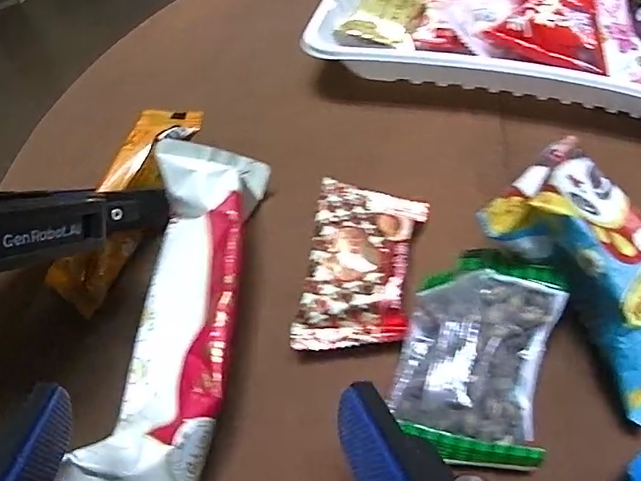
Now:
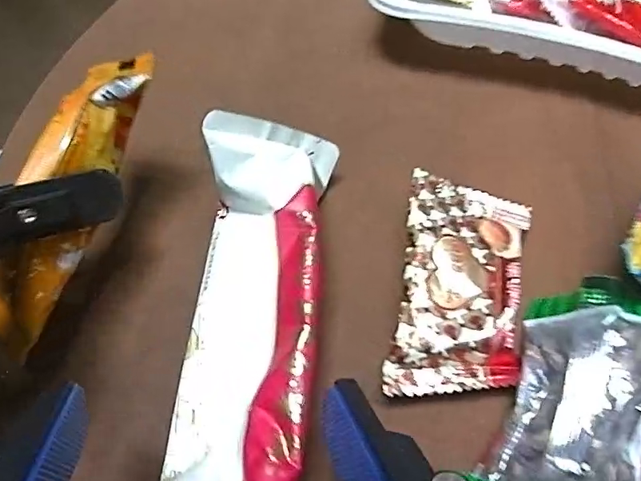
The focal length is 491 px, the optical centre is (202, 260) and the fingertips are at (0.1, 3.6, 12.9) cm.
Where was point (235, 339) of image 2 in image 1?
[177, 308]
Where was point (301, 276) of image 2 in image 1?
[225, 257]
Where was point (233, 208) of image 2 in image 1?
[180, 214]
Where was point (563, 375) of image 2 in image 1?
[444, 328]
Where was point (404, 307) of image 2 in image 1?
[308, 280]
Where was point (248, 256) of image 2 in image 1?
[189, 248]
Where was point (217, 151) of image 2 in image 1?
[169, 169]
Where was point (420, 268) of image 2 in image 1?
[323, 252]
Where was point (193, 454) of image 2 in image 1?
[143, 400]
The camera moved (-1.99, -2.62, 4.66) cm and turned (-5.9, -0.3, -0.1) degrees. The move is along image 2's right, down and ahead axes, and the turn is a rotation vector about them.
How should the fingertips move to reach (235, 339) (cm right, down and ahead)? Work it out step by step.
Same point in image 1: (177, 308)
Lens distortion: small
Corrected for the turn = (177, 308) rotated by (5.9, 0.3, 0.1) degrees = (180, 257)
Disparity in y = 257 - 339 = -82 px
Pixels from centre = 257 - 260 = -3 px
Depth = (focal length * move down - pixels from centre * move ahead) / disparity = (491 * (-2.62) - (-3) * 4.66) / (-82) = (-1286.42 - (-13.98)) / (-82) = -1272.44 / (-82) = 15.5 cm
Right of the camera = (x - centre x) * depth / focal length = (235 - 202) * 15.5 / 491 = 1.0 cm
Down from the camera = (y - centre y) * depth / focal length = (339 - 260) * 15.5 / 491 = 2.5 cm
From the fingertips = (right, down, depth) - fingertips = (1.0, 2.5, 15.5) - (0.1, 3.6, 12.9) = (0.9, -1.1, 2.6) cm
Between the fingers? no
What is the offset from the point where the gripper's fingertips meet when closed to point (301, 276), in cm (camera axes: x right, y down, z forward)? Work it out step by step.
Same point in image 1: (225, 257)
Lens distortion: small
Corrected for the turn = (225, 257) rotated by (5.9, 0.3, 0.1) degrees = (228, 206)
Disparity in x = 228 - 301 = -73 px
Pixels from centre = 228 - 202 = 26 px
Depth = (focal length * move right - pixels from centre * move ahead) / disparity = (491 * (-1.99) - 26 * 4.66) / (-73) = (-977.09 - 121.16) / (-73) = -1098.25 / (-73) = 15.0 cm
Right of the camera = (x - centre x) * depth / focal length = (301 - 202) * 15.0 / 491 = 3.0 cm
Down from the camera = (y - centre y) * depth / focal length = (276 - 260) * 15.0 / 491 = 0.5 cm
From the fingertips = (right, down, depth) - fingertips = (3.0, 0.5, 15.0) - (0.1, 3.6, 12.9) = (2.9, -3.1, 2.1) cm
Between the fingers? no
